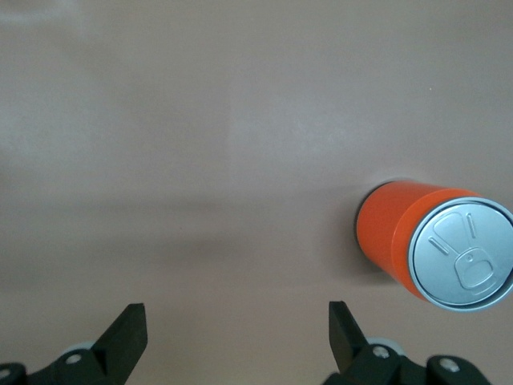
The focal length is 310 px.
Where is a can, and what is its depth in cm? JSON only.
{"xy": [442, 240], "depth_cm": 42.4}
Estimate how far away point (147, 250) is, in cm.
63.0
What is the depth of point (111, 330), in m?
0.15
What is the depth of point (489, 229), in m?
0.42
